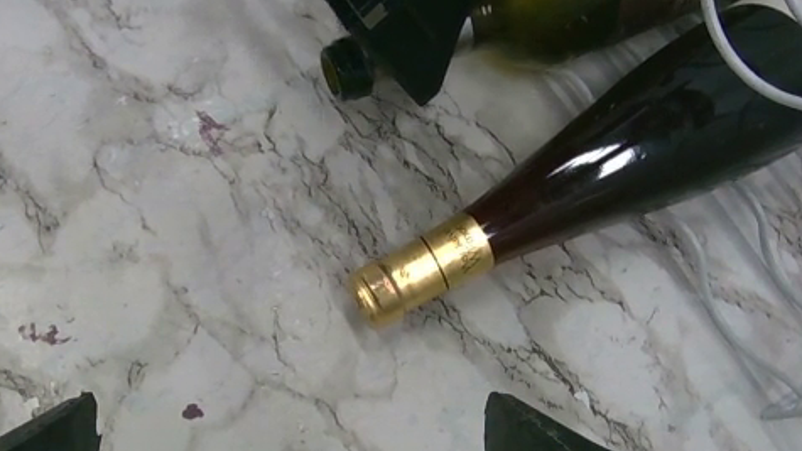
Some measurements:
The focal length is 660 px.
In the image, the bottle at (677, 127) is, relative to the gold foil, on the right.
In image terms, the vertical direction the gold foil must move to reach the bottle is up.
